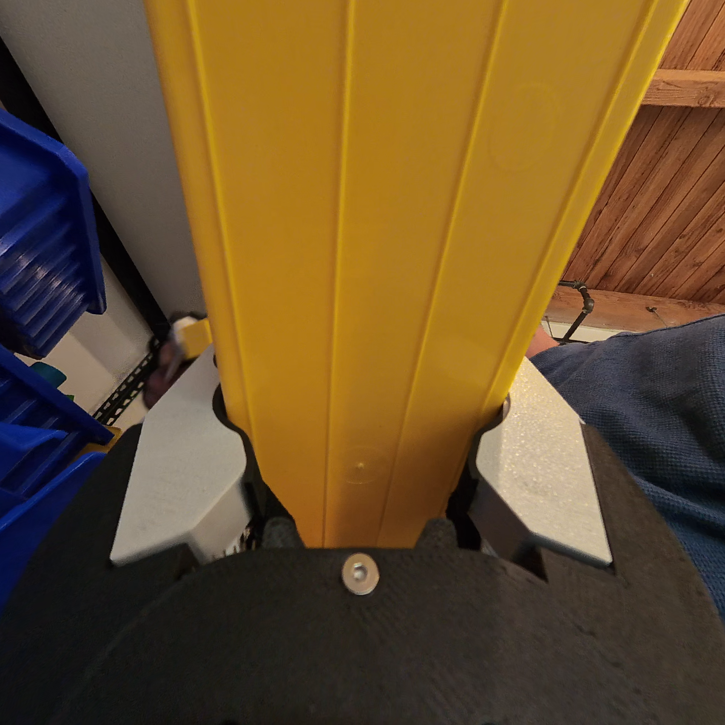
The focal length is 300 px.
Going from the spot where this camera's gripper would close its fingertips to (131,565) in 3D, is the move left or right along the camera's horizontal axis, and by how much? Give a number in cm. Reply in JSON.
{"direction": "left", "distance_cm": 4.1}

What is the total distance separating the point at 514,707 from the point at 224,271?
0.083 metres

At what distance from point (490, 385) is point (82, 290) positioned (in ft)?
1.587

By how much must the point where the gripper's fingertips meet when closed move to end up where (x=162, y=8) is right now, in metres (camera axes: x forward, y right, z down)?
(-0.107, -0.029, -0.036)

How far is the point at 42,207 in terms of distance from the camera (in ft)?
0.804

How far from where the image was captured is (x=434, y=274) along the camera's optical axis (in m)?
0.067

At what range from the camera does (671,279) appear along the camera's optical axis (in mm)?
2148

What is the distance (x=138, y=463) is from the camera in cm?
7.2

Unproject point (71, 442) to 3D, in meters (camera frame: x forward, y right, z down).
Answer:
(0.343, -0.328, 0.091)

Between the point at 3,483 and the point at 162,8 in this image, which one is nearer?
the point at 162,8

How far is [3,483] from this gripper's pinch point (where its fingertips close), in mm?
389

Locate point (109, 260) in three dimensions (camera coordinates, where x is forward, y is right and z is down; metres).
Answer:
(0.741, -0.617, -0.249)

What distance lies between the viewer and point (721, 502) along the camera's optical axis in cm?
20.1

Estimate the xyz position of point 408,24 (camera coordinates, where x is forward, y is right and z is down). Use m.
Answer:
(0.046, 0.007, -0.051)

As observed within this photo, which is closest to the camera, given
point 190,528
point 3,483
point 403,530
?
point 190,528

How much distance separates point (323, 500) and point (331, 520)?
13mm

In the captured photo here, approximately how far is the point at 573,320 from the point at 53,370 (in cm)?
258.9

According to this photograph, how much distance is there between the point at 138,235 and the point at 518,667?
956 mm

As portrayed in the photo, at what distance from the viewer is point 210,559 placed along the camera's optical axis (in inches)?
2.47

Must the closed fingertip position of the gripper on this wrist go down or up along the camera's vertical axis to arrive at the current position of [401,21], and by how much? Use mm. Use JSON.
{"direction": "up", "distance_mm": 36}

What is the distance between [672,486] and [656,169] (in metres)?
2.355

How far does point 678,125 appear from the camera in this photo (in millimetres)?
1554

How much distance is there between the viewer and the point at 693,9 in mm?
1324

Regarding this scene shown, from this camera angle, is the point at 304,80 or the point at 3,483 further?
the point at 3,483

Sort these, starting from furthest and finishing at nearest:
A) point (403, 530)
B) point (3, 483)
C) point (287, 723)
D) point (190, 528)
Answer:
point (3, 483), point (403, 530), point (190, 528), point (287, 723)

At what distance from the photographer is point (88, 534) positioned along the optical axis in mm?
58

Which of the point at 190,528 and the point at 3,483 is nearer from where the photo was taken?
the point at 190,528
